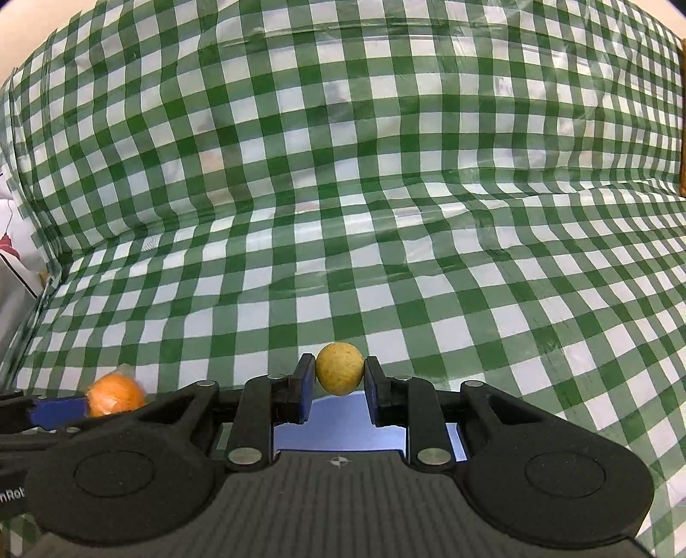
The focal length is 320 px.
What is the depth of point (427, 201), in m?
0.40
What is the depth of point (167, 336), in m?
0.31
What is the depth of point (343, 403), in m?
0.22
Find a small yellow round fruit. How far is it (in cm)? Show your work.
Position in the image: (339, 361)
Edges: (337, 395), (340, 342)
Size in pixels = √((340 − 337)² + (395 − 342)²) = 53 px
Real size ≈ 2.3 cm
Depth = focal length × real size ÷ size in pixels = 320 × 2.3 ÷ 53 = 13.9 cm
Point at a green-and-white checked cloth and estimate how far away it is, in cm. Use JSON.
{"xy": [446, 189], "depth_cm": 42.5}
